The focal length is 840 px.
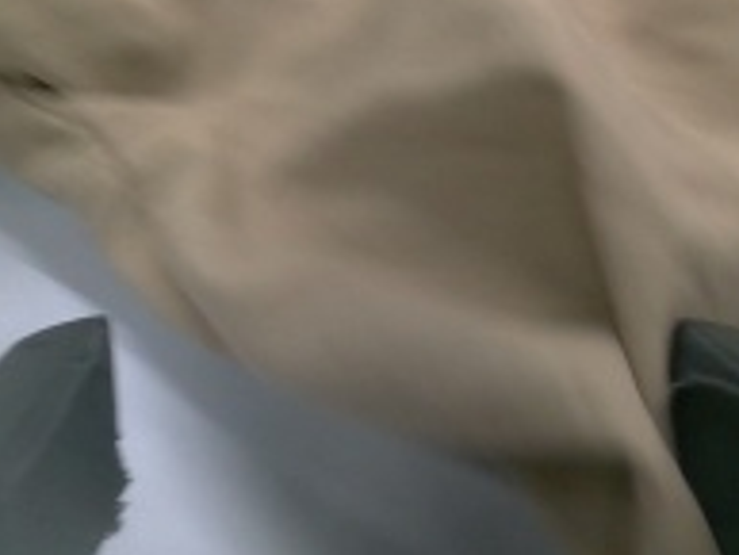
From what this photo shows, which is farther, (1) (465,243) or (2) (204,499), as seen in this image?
(2) (204,499)

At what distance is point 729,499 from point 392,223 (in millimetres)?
63

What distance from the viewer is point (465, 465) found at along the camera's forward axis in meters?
0.168

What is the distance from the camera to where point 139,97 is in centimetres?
18.0

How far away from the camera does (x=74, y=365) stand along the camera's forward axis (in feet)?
0.273

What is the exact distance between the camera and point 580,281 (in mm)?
114

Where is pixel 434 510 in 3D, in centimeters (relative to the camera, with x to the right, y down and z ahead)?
(1.2, 4.5, 16.1)

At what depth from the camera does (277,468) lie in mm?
162

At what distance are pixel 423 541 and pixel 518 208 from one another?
0.071 meters

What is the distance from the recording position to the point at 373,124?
13.3cm

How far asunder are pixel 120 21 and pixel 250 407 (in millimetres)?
89

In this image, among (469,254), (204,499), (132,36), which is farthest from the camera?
(132,36)

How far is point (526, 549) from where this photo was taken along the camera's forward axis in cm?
15.8

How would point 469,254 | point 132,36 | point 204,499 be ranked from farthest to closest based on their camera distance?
point 132,36 > point 204,499 > point 469,254

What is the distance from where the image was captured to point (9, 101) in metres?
0.177

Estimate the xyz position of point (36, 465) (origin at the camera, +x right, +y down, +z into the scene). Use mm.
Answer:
(-28, 16, 66)

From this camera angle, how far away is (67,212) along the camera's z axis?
200 millimetres

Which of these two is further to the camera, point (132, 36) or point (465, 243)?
point (132, 36)

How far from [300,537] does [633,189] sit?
3.46 inches

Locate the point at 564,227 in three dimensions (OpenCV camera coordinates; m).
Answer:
(0.026, -0.007, 0.115)

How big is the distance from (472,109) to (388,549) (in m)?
0.083

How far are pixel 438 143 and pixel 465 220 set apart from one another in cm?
1.2
